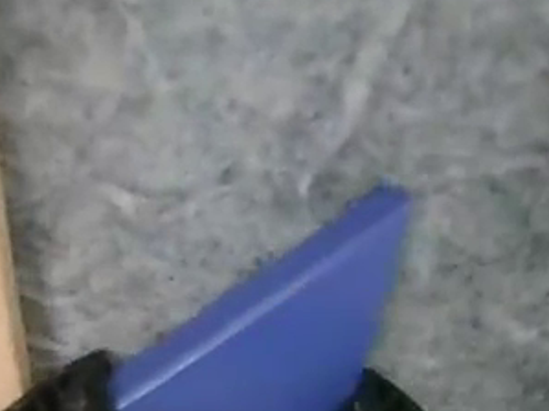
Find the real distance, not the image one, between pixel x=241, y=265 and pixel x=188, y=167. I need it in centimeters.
About 1.6 cm
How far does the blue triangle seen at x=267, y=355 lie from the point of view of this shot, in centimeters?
About 11.1 cm
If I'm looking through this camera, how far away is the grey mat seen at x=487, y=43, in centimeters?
About 10.7 cm
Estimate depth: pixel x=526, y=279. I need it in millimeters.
About 119 mm
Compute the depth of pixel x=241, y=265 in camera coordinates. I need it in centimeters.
About 11.2 cm
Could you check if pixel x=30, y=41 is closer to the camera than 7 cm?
No
